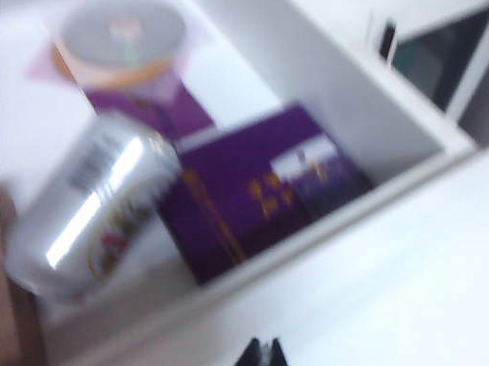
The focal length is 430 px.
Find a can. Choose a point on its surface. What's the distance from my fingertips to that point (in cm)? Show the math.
Where the fingertips would meet: at (264, 353), depth: about 9.5 cm
Can: at (67, 243), depth: about 25.0 cm
Ahead = object depth - fingertip depth = 25.0 - 9.5 = 15.5 cm
Right of the fingertips: about -12.9 cm
Down from the fingertips: about -0.2 cm
Total distance = sqrt(ahead^2 + right^2 + down^2) = sqrt(15.5^2 + (-12.9)^2 + (-0.2)^2) = 20.2 cm
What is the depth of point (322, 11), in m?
0.324
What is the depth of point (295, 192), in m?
0.323
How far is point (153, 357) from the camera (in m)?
0.166
